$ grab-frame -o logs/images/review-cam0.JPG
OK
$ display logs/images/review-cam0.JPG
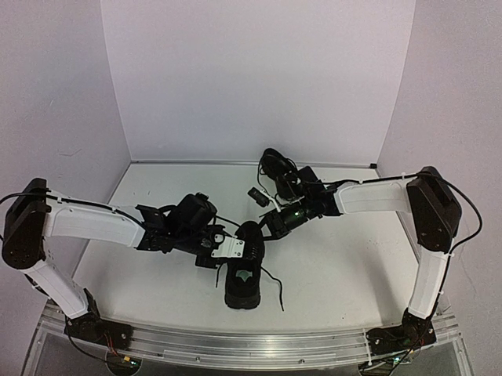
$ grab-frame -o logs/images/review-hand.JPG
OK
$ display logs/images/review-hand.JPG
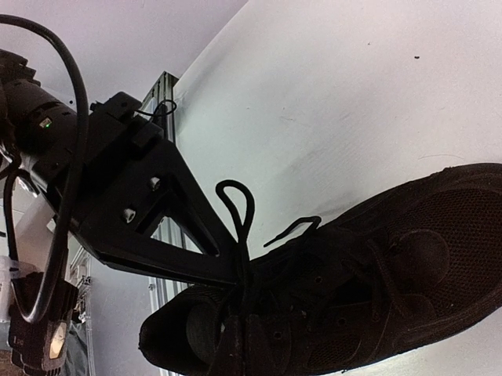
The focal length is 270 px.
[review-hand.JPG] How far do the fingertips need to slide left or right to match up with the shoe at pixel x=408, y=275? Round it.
Around 0.07 meters right.
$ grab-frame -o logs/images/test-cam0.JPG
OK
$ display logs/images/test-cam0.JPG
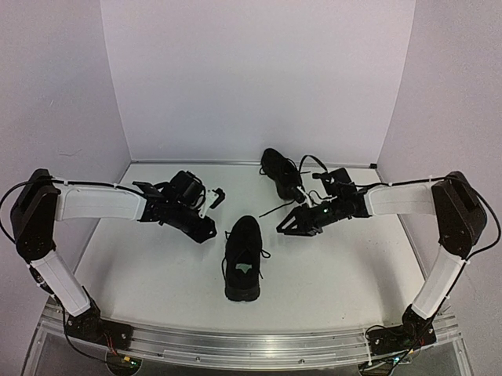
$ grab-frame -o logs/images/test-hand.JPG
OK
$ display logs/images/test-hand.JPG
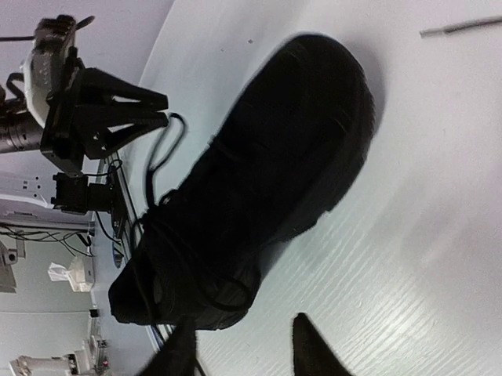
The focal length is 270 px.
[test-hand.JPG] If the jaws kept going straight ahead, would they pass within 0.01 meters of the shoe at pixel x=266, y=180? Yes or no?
No
